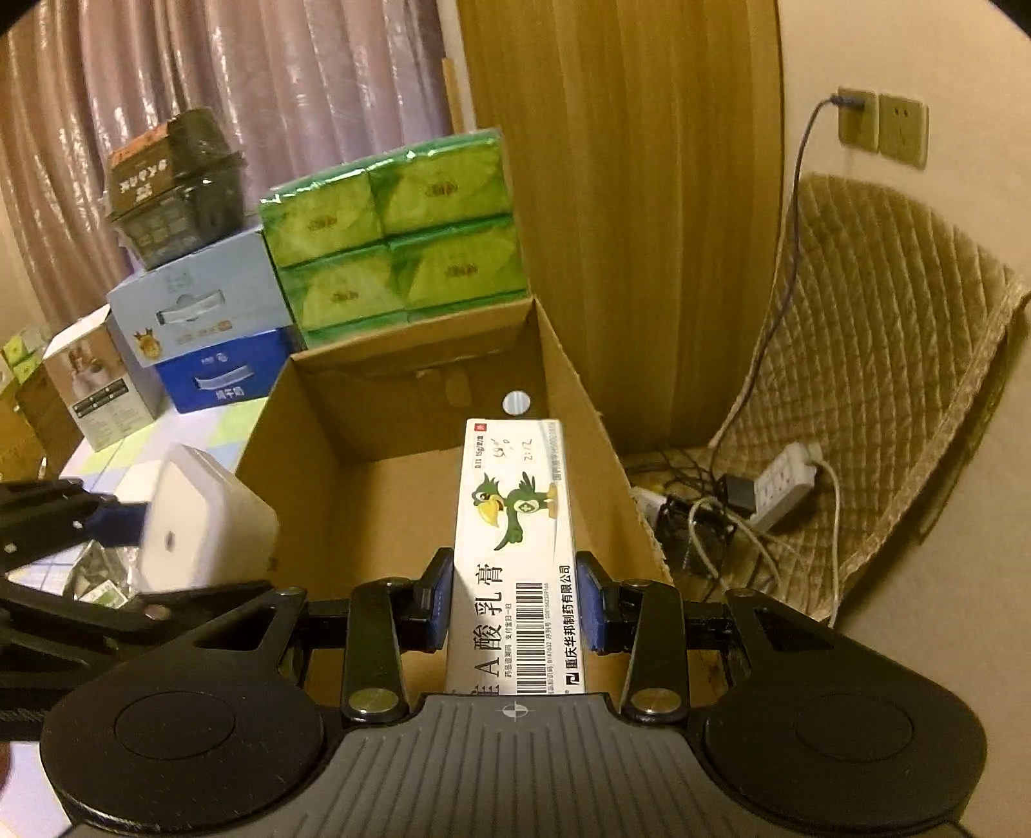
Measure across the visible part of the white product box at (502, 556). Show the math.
Real size ≈ 3.4 cm
Endpoints: (455, 556), (573, 556)
Size in pixels = 573 - 455 = 118 px
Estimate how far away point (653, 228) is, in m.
0.686
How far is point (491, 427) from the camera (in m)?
0.172
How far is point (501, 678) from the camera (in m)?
0.111
